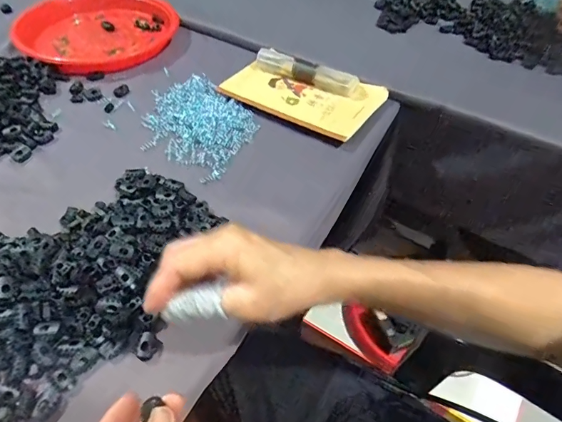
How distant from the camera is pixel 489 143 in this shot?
581 millimetres

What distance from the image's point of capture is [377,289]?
0.956ft

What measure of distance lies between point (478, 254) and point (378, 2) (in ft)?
1.762

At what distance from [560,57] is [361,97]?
35.2 centimetres

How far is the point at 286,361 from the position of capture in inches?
18.18

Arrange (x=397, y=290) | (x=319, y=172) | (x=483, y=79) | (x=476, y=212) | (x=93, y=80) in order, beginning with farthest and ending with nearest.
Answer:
(x=483, y=79)
(x=476, y=212)
(x=93, y=80)
(x=319, y=172)
(x=397, y=290)

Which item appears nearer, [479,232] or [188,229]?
[188,229]

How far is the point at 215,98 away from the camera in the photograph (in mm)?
585

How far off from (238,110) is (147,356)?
1.164 ft

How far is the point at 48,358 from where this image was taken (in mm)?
329

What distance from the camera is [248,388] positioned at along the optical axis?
0.464 metres

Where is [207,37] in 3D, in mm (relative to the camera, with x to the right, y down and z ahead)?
(-130, -309, 731)

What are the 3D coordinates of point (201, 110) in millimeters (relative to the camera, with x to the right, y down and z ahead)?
(-107, -135, 554)

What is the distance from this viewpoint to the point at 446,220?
0.761 metres

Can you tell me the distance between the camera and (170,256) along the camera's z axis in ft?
0.937

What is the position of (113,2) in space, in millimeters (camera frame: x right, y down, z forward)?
(-291, -363, 715)

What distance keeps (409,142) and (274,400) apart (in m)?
0.455

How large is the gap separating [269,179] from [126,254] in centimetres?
21.1

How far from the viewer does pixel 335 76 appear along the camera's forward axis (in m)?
0.593

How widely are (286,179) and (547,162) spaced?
0.355 metres

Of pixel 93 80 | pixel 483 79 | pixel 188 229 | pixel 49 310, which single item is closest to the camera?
pixel 49 310

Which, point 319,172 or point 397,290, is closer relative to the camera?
point 397,290

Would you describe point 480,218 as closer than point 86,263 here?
No
